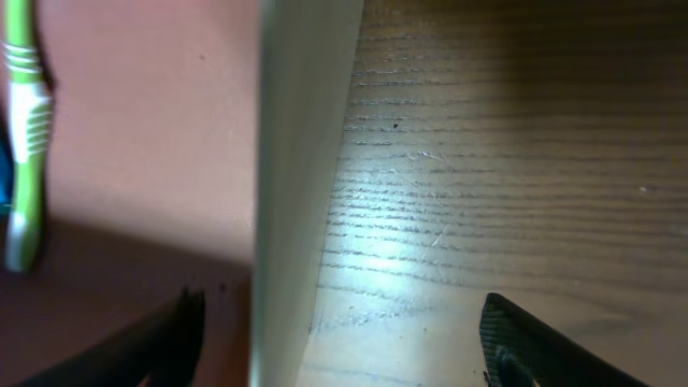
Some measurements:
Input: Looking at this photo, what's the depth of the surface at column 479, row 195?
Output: Roughly 5.3 inches from the viewpoint.
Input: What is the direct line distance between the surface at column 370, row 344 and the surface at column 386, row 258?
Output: Approximately 2.3 inches.
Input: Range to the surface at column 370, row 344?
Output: Around 7.3 inches.
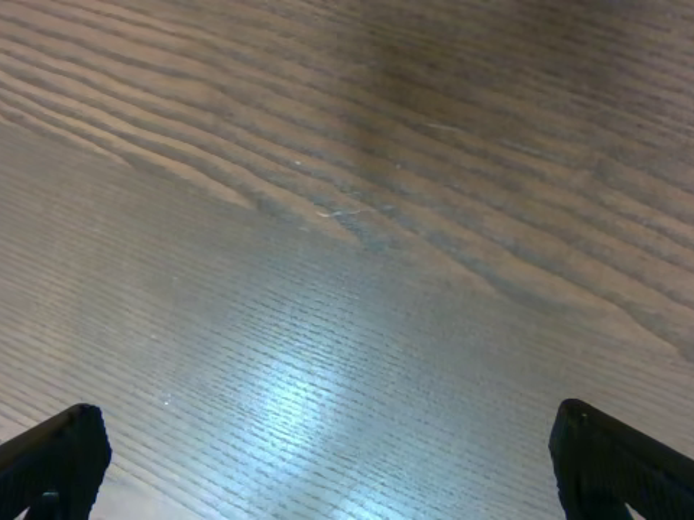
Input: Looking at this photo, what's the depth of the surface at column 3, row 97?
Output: Roughly 10.2 inches from the viewpoint.
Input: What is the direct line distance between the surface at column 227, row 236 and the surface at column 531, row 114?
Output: Approximately 6.5 inches.
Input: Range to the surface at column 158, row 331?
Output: Around 10.2 inches.
